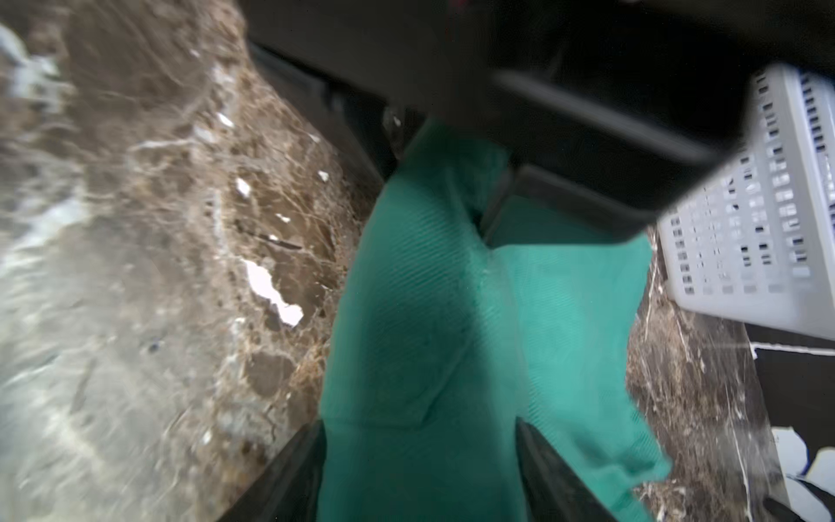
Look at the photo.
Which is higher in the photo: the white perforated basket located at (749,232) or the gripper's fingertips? The white perforated basket located at (749,232).
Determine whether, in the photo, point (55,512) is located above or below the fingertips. Below.
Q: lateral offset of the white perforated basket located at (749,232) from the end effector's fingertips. Right 26.6 cm.
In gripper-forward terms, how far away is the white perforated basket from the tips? Approx. 15.9 cm.
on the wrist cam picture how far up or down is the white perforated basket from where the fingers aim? Up 0.7 cm.
